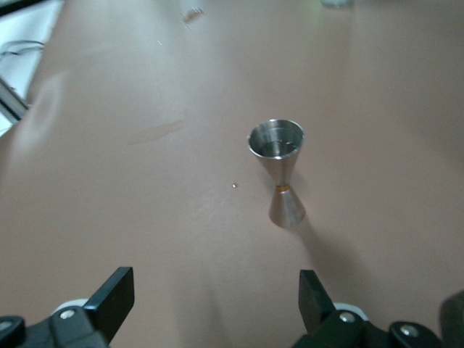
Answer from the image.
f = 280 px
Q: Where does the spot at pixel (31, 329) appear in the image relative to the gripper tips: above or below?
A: In the image, the spot at pixel (31, 329) is below the gripper tips.
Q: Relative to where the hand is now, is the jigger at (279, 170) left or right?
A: For the jigger at (279, 170), it's right.
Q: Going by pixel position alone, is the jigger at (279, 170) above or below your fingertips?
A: The jigger at (279, 170) appears above the fingertips in the picture.
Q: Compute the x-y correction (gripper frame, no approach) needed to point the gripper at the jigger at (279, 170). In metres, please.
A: It's 0.05 metres to the right and 0.06 metres up in the gripper's frame.
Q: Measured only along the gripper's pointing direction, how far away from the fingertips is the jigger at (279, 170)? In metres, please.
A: About 0.09 metres, forward only.
